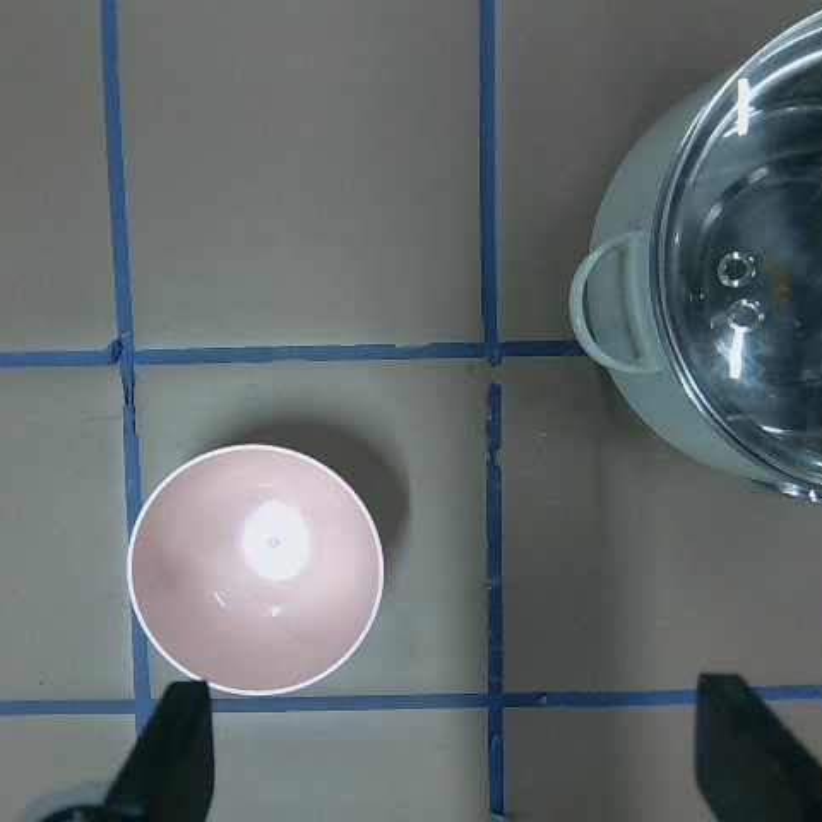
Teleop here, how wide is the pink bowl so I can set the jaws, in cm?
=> 14.9 centimeters
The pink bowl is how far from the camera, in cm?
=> 52.6 centimeters
